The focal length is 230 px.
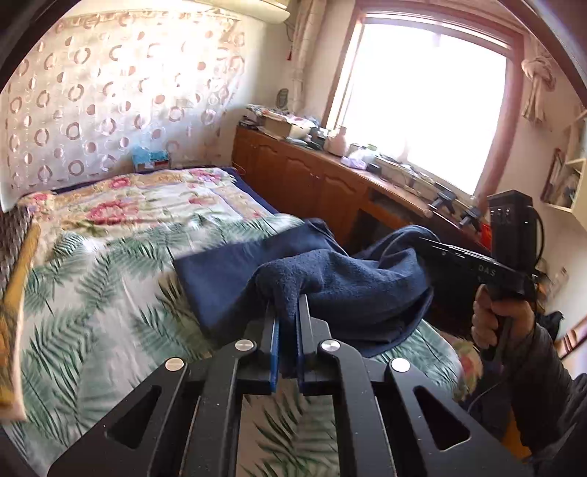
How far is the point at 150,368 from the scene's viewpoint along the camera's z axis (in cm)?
17.2

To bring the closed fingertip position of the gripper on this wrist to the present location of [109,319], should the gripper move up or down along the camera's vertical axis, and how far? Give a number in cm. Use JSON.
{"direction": "down", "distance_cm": 5.0}

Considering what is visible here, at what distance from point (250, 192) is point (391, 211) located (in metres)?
0.80

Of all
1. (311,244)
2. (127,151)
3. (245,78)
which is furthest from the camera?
(245,78)

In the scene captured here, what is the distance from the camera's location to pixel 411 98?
1202 mm

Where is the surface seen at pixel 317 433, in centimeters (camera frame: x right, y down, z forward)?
(2.6, 17.2, 15.4)

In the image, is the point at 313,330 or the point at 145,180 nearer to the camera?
the point at 313,330

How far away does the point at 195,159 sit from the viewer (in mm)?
1817

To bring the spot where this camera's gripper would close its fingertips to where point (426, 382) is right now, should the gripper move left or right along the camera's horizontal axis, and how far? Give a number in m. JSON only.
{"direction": "right", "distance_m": 0.047}

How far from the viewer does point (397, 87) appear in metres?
1.24

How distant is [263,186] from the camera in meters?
1.83

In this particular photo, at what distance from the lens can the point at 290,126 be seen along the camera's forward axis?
4.945 feet

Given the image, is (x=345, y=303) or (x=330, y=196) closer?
(x=345, y=303)

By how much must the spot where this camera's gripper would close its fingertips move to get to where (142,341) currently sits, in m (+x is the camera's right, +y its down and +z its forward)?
(-0.158, 0.067, 0.061)

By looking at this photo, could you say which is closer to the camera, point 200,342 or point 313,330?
point 313,330

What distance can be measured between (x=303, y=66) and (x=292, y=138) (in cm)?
79.3

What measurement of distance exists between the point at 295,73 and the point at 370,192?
1.35 metres

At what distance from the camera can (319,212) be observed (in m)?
1.50

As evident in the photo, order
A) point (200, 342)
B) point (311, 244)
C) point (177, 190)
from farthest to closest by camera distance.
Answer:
point (177, 190) > point (311, 244) > point (200, 342)

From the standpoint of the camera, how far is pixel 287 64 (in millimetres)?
1668

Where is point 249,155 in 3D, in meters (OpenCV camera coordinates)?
(-0.347, -0.803, 1.874)

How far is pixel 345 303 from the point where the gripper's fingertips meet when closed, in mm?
37

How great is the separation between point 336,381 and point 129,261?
0.32 m

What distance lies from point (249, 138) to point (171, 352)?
6.451 feet

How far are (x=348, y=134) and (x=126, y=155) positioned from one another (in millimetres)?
1761

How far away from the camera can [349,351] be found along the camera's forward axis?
0.244 ft

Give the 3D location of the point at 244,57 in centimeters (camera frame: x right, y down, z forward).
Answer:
(-39.8, -170.2, 147.3)
